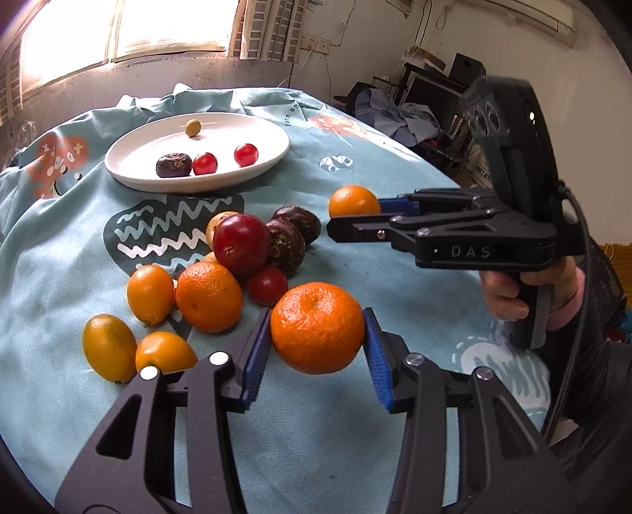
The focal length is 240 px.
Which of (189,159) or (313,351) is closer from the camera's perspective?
(313,351)

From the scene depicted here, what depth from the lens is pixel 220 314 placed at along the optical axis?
131mm

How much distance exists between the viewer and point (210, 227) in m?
0.18

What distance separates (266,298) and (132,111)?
0.42m

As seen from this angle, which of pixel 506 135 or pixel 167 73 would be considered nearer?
pixel 506 135

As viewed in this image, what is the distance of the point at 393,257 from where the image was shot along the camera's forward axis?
228mm

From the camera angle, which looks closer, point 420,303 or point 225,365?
point 225,365

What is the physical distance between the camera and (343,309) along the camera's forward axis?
0.10 metres

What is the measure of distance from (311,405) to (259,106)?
520 millimetres

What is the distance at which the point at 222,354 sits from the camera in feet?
0.25

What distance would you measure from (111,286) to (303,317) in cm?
16.0

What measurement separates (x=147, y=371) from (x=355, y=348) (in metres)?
0.08

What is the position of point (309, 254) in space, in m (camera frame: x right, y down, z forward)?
(-0.006, 0.003, 0.215)

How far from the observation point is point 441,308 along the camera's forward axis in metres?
0.20

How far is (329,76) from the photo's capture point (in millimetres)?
1137

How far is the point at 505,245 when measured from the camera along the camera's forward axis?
9.1 centimetres

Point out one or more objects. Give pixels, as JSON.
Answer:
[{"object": "white wall", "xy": [572, 99]}]

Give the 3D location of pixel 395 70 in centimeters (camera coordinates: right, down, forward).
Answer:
(53.8, -120.8, 122.9)
